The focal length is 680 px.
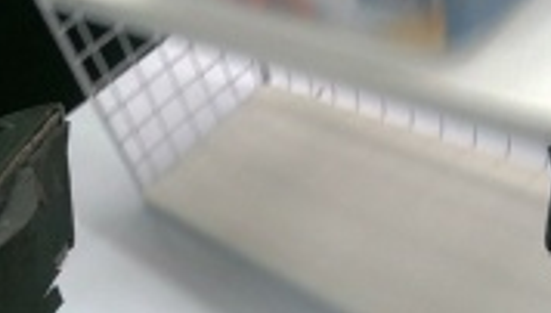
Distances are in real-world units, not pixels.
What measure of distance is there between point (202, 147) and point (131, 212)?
0.253 feet

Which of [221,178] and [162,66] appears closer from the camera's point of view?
[221,178]

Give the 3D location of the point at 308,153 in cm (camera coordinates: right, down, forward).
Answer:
(2.4, -0.3, 51.0)

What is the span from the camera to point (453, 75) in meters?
0.233

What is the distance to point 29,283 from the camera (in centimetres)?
8.4

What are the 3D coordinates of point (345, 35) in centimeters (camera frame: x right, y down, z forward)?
(2.8, -4.9, 26.8)

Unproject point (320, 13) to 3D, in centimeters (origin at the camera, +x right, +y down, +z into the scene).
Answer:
(1.8, -5.9, 27.4)

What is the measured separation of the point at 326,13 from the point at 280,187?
0.236m

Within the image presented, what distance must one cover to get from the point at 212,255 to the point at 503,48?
29.2 cm

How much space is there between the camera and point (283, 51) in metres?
0.281

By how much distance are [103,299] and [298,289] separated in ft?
0.463

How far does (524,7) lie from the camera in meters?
0.258

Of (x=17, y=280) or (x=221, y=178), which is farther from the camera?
(x=221, y=178)

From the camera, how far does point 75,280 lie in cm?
49.8

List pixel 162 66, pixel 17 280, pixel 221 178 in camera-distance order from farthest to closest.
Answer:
pixel 162 66 > pixel 221 178 > pixel 17 280

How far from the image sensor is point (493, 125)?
0.225 metres

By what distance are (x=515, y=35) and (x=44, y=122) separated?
0.660 feet

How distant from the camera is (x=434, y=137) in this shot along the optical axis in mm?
488

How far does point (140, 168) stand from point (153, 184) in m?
0.044

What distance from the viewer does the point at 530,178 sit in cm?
43.8

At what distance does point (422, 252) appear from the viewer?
417 mm

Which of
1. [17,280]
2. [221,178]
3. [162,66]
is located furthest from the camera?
[162,66]
